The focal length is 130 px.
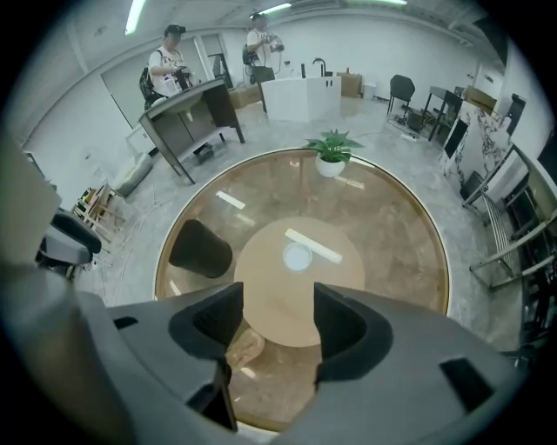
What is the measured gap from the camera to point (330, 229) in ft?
1.491

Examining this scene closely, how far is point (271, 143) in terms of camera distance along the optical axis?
1227 mm

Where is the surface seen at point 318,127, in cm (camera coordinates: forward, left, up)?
(132.1, -49.8, 111.2)

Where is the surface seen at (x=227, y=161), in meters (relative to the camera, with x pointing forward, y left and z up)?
(1.183, 0.488, 0.589)

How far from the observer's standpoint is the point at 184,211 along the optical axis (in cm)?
28.4

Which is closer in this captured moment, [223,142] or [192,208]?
[192,208]

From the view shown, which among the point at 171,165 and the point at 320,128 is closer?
the point at 171,165

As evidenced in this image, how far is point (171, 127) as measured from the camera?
3.072ft

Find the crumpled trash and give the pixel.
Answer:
[244,346]

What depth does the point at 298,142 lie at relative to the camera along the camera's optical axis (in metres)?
1.163

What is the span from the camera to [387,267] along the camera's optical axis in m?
0.485

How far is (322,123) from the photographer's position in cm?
137.6

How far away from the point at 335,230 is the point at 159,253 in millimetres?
520

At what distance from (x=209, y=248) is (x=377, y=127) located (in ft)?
7.333

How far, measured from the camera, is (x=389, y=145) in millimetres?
1008

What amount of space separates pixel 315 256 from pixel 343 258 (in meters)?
0.094

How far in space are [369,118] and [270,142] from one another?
5.414 feet

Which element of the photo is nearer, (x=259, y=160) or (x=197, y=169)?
(x=259, y=160)
